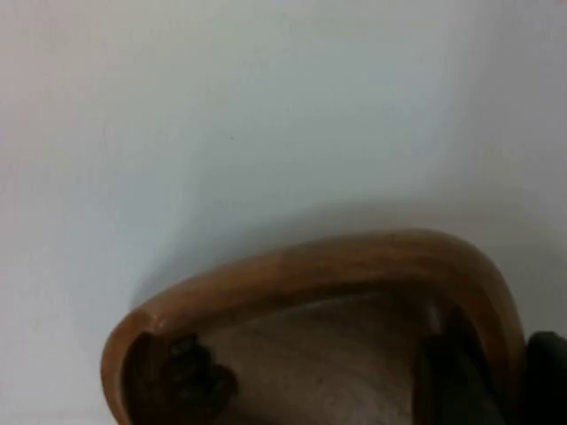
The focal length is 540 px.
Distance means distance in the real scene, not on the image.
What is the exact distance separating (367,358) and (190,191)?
2.47 inches

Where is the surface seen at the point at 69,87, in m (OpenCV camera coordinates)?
(-0.058, -0.038, 0.148)

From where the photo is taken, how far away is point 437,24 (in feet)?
0.425

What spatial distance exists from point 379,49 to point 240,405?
0.318ft

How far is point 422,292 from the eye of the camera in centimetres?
11.9

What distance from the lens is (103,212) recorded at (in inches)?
5.90

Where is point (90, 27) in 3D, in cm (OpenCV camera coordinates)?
(-5.1, -5.4, 14.6)

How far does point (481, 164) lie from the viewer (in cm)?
13.0

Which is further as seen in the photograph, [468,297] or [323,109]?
[323,109]

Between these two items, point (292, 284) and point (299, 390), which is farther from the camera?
point (299, 390)

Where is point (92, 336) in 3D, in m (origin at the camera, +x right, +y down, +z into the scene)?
(-0.054, 0.031, 0.154)

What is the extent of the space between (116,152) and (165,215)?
22mm

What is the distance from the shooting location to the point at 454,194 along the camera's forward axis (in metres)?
0.132

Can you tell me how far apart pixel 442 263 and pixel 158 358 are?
7.2cm

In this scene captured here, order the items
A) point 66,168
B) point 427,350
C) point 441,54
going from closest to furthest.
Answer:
point 427,350 < point 441,54 < point 66,168

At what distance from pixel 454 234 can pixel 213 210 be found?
2.44 inches

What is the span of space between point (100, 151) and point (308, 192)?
0.058 m

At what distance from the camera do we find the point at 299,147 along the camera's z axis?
138 millimetres

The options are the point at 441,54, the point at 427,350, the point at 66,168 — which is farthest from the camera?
the point at 66,168

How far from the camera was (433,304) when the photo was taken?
120 millimetres

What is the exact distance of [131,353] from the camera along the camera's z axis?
131 mm

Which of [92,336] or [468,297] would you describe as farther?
[92,336]

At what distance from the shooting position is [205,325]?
0.431 ft
